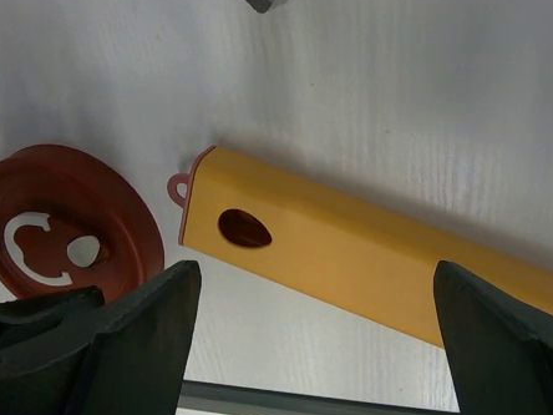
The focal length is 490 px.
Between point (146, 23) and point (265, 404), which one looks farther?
point (265, 404)

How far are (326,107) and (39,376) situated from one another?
0.172 meters

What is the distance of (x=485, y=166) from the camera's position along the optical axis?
206 millimetres

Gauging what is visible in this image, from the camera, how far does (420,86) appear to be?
0.200 metres

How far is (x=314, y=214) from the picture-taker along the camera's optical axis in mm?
216

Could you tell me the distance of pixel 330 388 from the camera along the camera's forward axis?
29.5cm

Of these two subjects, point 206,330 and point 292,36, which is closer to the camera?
point 292,36

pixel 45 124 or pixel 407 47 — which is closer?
pixel 407 47

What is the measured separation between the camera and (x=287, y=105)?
0.224m

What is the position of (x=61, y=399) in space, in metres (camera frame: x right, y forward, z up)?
(-0.032, 0.075, -0.028)

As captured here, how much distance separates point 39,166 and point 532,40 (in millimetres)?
241

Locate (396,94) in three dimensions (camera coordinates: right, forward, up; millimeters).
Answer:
(52, 205, 48)

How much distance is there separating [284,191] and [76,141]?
0.411ft

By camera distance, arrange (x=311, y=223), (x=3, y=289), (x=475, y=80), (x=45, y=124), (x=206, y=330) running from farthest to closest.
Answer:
(x=3, y=289)
(x=206, y=330)
(x=45, y=124)
(x=311, y=223)
(x=475, y=80)

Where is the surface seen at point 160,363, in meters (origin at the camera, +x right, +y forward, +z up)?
(-0.027, 0.116, -0.036)

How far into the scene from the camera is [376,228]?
8.39 inches

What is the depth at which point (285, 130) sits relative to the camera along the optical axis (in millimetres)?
229

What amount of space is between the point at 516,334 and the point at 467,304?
2.9cm

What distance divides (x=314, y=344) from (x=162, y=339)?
179mm

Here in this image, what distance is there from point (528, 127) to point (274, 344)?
18.5cm

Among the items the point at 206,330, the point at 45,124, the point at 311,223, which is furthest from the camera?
the point at 206,330

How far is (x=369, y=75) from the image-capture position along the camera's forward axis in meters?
0.205

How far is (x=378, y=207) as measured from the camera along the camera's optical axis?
22.5cm
